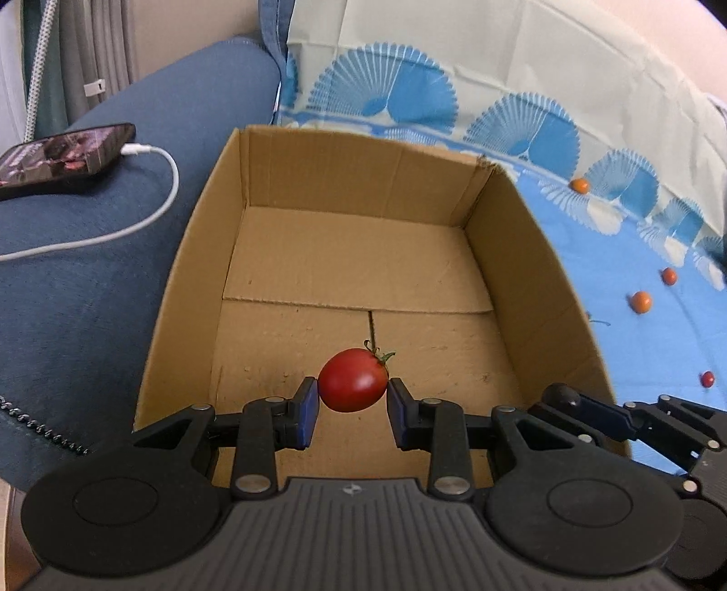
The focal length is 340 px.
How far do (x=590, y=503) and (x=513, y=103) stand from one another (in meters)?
0.654

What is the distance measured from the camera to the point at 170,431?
79 millimetres

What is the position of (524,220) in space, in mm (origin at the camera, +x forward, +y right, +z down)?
(284, 160, -78)

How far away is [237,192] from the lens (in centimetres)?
30.9

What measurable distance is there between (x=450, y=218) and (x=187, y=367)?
0.322 m

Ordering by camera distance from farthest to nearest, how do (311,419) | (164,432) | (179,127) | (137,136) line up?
(179,127)
(137,136)
(311,419)
(164,432)

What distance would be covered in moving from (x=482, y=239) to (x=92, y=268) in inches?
14.26

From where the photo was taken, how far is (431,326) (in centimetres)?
30.4

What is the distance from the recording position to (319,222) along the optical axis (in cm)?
35.5

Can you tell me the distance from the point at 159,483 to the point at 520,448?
82 millimetres

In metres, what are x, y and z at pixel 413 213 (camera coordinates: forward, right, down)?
(0.374, 0.067, -0.103)

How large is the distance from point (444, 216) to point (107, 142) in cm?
35.0

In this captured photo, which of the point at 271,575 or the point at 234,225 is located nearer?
the point at 271,575

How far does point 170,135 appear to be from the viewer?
236 millimetres

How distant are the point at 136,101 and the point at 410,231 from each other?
33.9 centimetres

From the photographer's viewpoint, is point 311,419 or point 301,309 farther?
point 301,309

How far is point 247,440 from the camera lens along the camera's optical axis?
0.076 m

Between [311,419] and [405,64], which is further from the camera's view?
[405,64]

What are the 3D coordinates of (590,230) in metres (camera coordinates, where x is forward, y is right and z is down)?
(0.507, 0.439, -0.136)

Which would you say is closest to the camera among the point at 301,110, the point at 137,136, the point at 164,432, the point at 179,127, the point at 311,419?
the point at 164,432

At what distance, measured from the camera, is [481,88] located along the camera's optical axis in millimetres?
484

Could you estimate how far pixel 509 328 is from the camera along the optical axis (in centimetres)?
30.0

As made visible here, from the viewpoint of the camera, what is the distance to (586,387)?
0.638 feet
